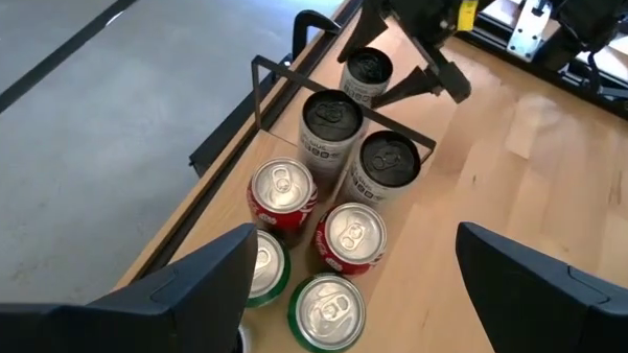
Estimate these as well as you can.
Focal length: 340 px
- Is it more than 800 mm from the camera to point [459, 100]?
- No.
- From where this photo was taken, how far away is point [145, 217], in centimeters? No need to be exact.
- I'd say 127 cm.
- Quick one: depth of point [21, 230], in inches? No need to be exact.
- Point [21, 230] sits about 47 in away.
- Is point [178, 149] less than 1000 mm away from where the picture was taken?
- No.
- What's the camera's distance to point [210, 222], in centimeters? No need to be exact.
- It's 40 cm away.
